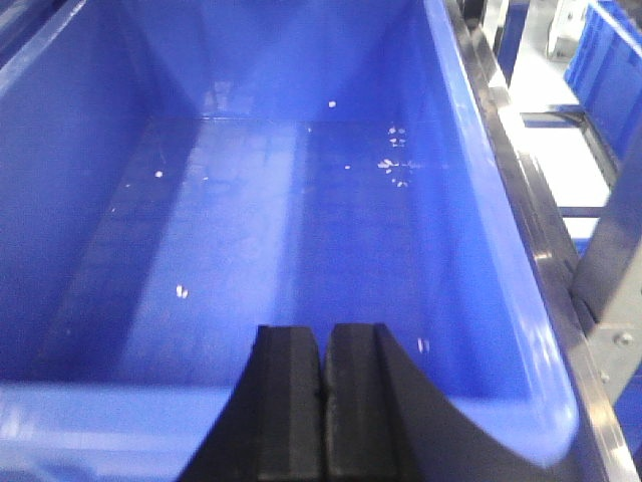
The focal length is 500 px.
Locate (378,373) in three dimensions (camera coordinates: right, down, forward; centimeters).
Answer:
(1.1, 2.9, 9.7)

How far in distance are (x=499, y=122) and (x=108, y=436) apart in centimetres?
56.7

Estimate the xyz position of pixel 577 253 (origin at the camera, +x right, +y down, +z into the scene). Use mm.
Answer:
(234, 25, 457)

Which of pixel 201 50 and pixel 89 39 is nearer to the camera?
pixel 89 39

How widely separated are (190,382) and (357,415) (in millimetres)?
327

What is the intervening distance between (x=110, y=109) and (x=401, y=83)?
324mm

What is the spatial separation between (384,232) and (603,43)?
0.720 metres

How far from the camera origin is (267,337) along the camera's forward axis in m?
0.106

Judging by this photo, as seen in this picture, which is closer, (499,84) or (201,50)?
(201,50)

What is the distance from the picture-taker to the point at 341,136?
609 millimetres

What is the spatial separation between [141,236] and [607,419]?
41.9 cm

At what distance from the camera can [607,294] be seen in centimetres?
36.8

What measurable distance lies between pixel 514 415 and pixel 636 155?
0.230 metres

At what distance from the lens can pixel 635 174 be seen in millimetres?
337

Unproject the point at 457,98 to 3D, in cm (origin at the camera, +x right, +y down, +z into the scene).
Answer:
(9.8, -9.1, 35.6)

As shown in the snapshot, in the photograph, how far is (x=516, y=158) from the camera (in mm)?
568

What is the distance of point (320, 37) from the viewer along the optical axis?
55.8cm

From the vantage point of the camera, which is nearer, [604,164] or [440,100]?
[440,100]

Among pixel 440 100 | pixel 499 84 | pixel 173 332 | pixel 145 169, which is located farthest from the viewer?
pixel 499 84

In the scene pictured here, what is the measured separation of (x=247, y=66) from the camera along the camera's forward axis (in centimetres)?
58.1

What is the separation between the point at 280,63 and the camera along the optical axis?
0.578 meters

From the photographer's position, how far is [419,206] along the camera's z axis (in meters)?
0.480

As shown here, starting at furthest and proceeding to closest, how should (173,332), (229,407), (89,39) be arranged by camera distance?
(89,39)
(173,332)
(229,407)
